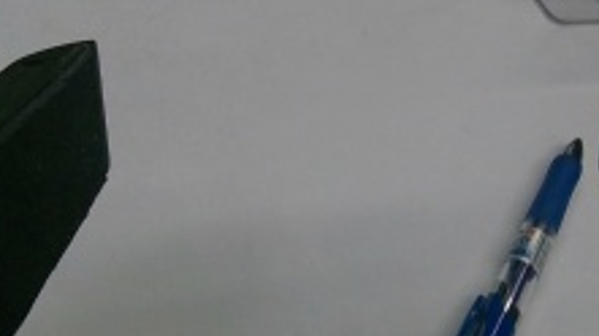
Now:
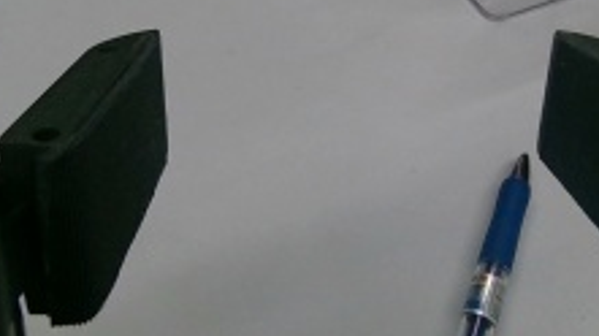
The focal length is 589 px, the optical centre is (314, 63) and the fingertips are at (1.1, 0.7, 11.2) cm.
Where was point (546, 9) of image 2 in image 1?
out of view
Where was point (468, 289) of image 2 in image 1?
[514, 240]
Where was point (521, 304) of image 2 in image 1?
[561, 271]
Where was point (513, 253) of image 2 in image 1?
[561, 218]
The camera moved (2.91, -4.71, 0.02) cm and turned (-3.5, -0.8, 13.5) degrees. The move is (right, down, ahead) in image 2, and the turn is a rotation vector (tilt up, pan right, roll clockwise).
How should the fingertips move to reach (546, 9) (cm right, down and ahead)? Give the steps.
Match in image 1: out of view, so can't triangulate
Estimated depth ≈ 31.4 cm
Right of the camera = (x - centre x) × depth / focal length = (546 - 314) × 31.4 / 589 = 12.4 cm
Down from the camera = (y - centre y) × depth / focal length = (9 - 63) × 31.4 / 589 = -2.9 cm
Offset = (right, down, depth) - fingertips = (12.4, -2.9, 31.4) - (1.1, 0.7, 11.2) = (11.3, -3.6, 20.2) cm
Would the fingertips close on that exact spot? no
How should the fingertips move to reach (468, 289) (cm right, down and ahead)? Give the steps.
Match in image 1: (514, 240)
Lens distortion: small
Corrected for the turn = (514, 240) rotated by (3.5, 0.8, -13.5) degrees = (552, 151)
Disparity in y = 151 - 289 = -138 px
Pixels from centre = 151 - 63 = 88 px
Depth = (focal length × move down - pixels from centre × move ahead) / disparity = (589 × (-4.71) - 88 × 0.02) / (-138) = (-2774.19 - 1.76) / (-138) = -2775.95 / (-138) = 20.1 cm
Right of the camera = (x - centre x) × depth / focal length = (468 - 314) × 20.1 / 589 = 5.3 cm
Down from the camera = (y - centre y) × depth / focal length = (289 - 63) × 20.1 / 589 = 7.7 cm
Offset = (right, down, depth) - fingertips = (5.3, 7.7, 20.1) - (1.1, 0.7, 11.2) = (4.2, 7.0, 8.9) cm
Would the fingertips close on that exact spot? no
